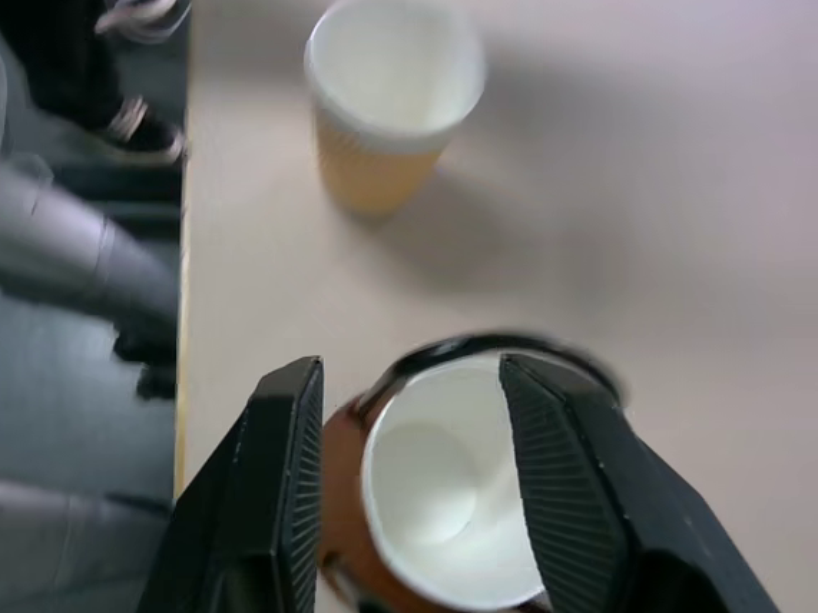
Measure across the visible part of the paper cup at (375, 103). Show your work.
Actual span: about 6.8 cm
Endpoints: (314, 103), (476, 103)
Apparent span = 476 - 314 = 162 px
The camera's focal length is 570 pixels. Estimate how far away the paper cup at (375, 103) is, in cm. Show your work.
Distance = focal length * actual span / apparent span = 570 * 6.8 / 162 = 23.9 cm
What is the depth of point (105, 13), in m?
1.001
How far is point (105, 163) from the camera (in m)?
1.009
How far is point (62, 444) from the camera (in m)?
0.927
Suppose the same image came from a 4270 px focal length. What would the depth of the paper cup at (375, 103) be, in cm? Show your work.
Distance = focal length * actual span / apparent span = 4270 * 6.8 / 162 = 179.2 cm
